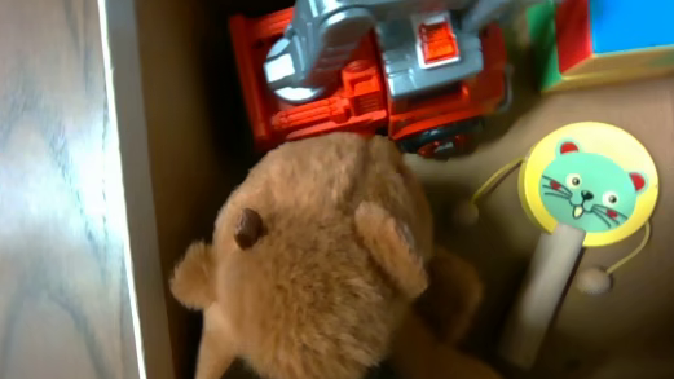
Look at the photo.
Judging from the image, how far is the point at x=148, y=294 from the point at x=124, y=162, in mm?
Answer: 30mm.
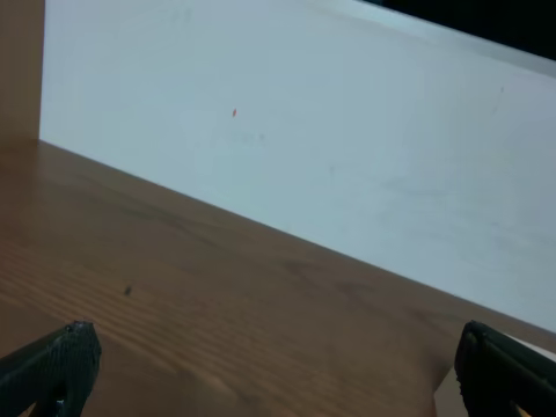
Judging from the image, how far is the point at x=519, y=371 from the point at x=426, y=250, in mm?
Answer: 586mm.
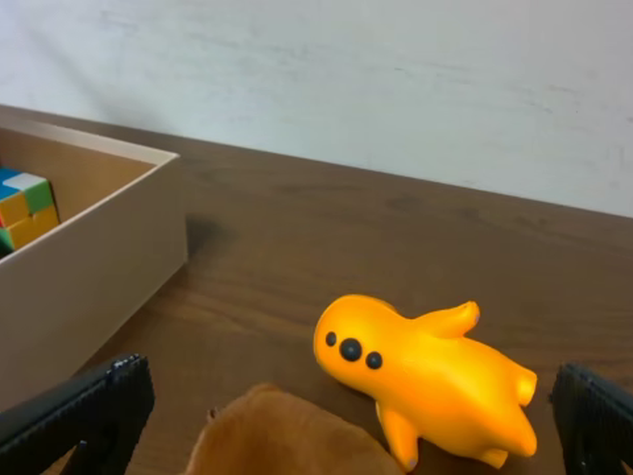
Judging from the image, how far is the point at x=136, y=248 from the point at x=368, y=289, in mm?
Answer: 195mm.
